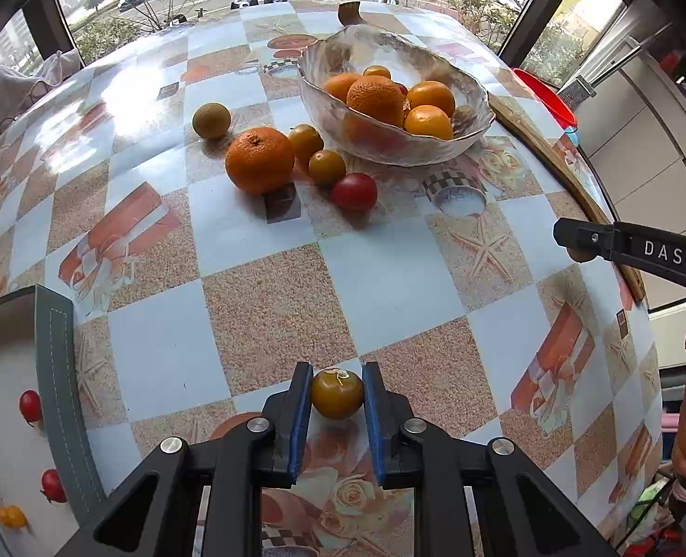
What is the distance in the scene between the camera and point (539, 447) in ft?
0.427

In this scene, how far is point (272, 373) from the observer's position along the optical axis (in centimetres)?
12.9

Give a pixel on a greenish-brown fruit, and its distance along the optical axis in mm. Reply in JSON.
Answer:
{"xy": [212, 121], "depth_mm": 150}

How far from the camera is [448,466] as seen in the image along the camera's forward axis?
5.5 cm

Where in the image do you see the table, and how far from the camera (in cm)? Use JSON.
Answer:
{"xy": [270, 305], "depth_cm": 13.9}

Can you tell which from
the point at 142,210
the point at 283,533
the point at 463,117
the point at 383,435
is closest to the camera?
the point at 383,435

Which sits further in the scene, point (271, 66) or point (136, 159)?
point (271, 66)

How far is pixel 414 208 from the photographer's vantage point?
0.548 ft

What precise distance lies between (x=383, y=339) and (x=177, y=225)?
0.131 metres

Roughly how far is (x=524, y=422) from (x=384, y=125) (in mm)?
185

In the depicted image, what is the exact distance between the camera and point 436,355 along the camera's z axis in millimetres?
142

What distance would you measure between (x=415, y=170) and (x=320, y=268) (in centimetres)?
9.4

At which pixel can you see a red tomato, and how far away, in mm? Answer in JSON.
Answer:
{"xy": [355, 191], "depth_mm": 145}

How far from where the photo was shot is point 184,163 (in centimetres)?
15.8

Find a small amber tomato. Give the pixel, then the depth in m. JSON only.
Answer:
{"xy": [338, 394], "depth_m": 0.100}

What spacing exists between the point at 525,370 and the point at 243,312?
16.7cm

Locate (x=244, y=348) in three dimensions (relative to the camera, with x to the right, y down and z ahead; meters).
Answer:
(-0.048, 0.033, 0.130)

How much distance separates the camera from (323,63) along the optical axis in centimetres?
16.2

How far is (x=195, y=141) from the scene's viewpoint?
0.164 meters

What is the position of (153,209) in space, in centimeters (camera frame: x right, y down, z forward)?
(-11.6, -4.4, 14.6)

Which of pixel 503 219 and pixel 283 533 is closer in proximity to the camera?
pixel 283 533
